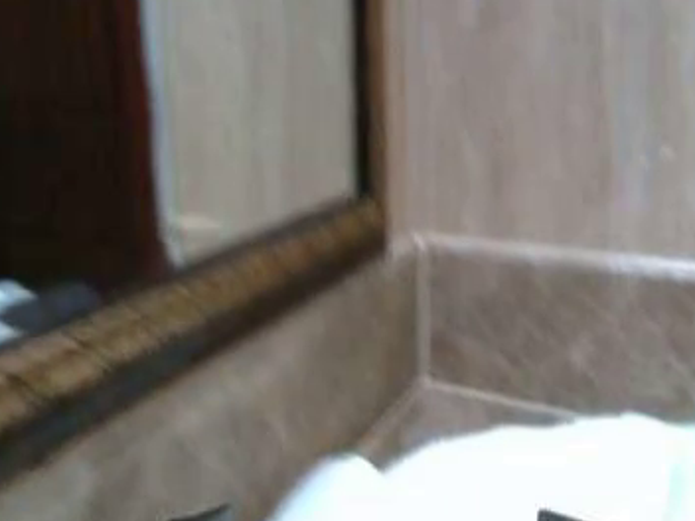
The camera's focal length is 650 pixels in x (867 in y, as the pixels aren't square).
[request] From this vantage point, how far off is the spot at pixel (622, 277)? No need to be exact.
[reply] 55 cm.
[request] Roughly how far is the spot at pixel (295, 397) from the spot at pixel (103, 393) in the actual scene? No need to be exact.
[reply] 17 cm.
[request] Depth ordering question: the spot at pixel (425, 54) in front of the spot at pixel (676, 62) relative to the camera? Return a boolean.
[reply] False
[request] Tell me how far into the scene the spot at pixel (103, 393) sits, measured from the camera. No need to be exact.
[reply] 30 cm.
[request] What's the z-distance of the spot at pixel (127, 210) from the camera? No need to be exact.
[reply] 76 cm.
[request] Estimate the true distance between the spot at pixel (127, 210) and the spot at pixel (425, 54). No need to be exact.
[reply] 37 cm.
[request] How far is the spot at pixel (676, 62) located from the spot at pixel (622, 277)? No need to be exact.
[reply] 14 cm.
